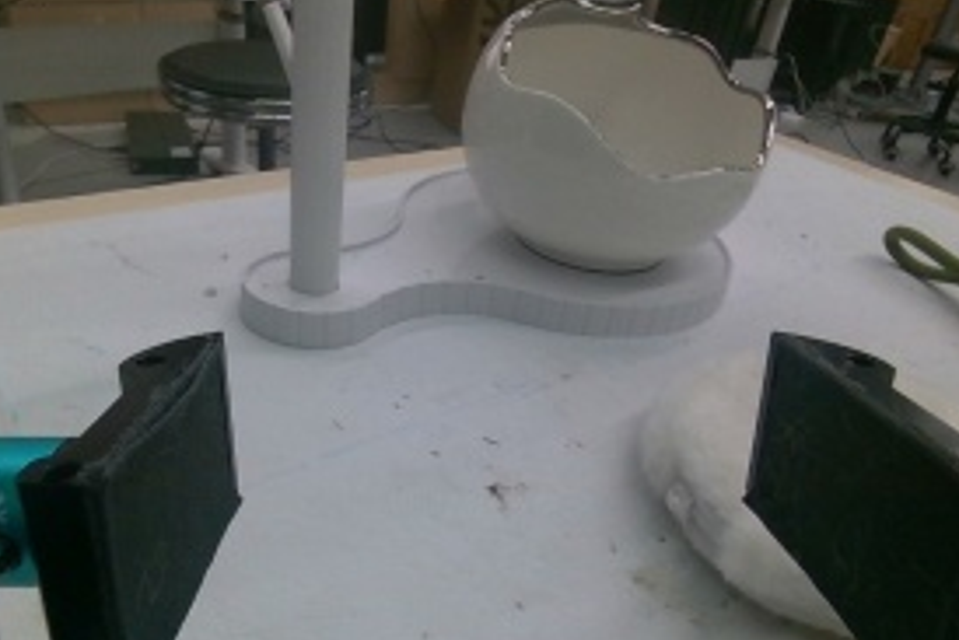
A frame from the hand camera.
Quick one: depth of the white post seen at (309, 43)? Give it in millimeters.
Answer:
257
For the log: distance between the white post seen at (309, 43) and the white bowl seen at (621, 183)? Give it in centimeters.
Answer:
12.8
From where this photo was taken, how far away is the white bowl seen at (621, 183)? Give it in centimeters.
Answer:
29.7
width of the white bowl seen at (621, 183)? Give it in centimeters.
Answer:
12.4
